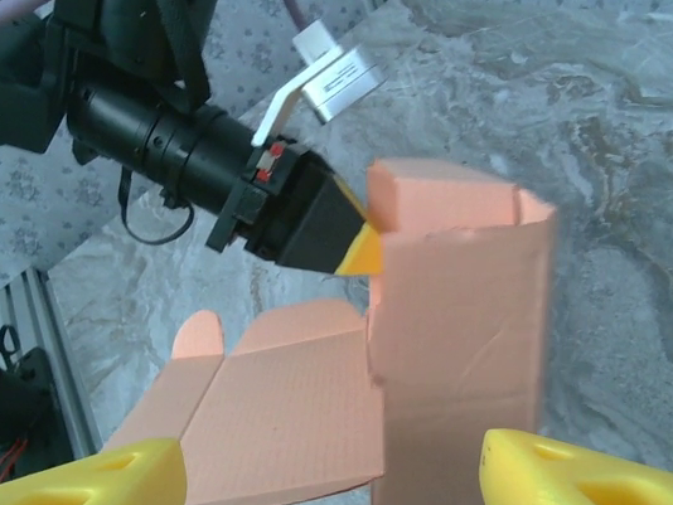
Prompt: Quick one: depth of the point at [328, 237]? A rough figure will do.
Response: I'd estimate 28cm.

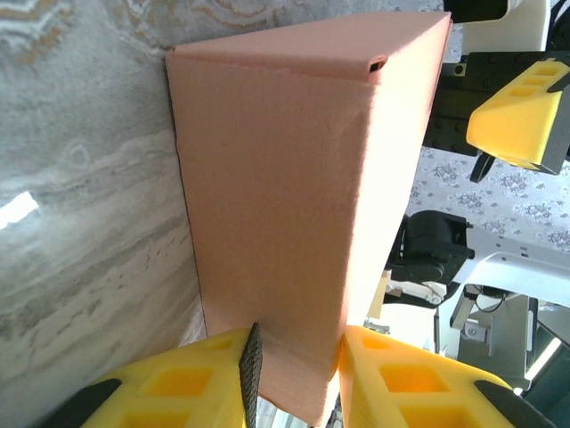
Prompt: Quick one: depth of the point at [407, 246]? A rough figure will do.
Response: I'd estimate 43cm.

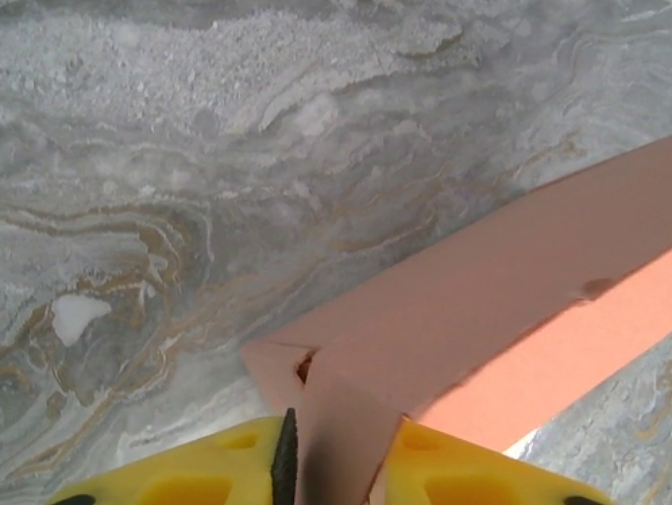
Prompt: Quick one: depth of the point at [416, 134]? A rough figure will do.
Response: I'd estimate 25cm.

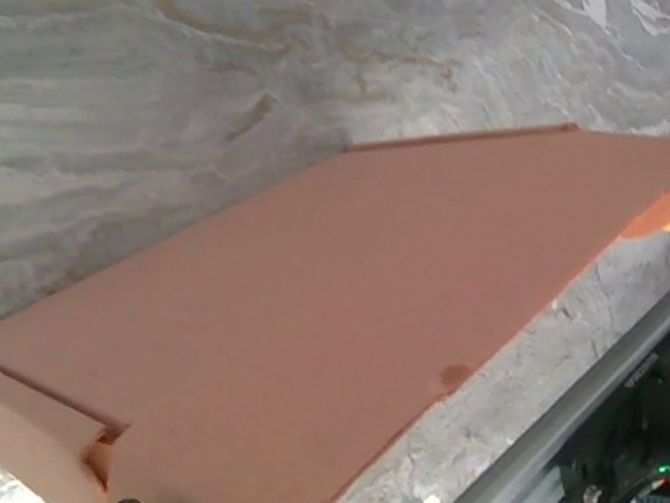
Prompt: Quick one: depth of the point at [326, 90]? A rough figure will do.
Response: I'd estimate 26cm.

